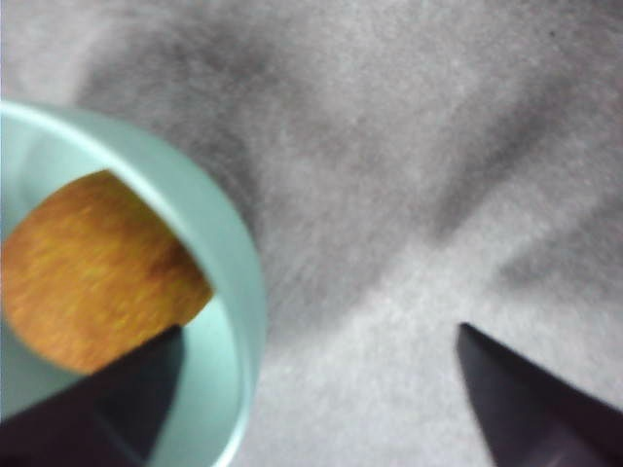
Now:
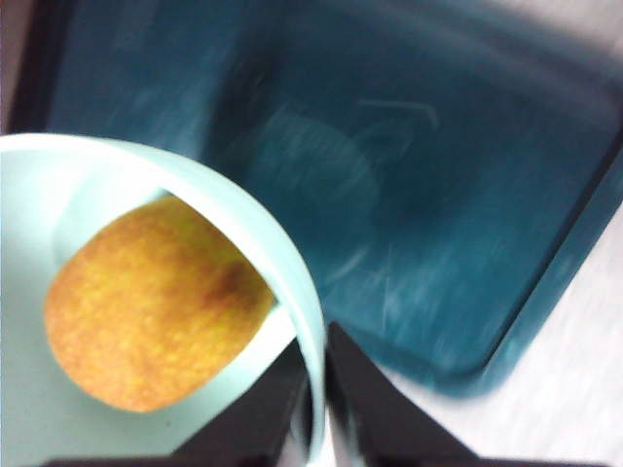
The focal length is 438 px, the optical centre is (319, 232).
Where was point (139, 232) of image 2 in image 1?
moved
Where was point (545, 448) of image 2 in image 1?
out of view
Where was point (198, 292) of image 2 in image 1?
moved
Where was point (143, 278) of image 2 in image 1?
moved
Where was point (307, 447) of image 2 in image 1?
moved
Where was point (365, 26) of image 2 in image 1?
out of view
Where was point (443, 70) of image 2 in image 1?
out of view
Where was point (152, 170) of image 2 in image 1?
moved
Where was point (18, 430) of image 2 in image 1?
out of view
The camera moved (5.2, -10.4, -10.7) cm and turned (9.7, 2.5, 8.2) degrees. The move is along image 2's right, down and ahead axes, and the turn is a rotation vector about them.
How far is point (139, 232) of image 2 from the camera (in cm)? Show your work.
In image 1: it moved, so can't triangulate
Estimated depth: about 11.4 cm
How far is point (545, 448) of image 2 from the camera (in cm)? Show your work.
In image 1: out of view, so can't triangulate
Estimated depth: about 21.9 cm
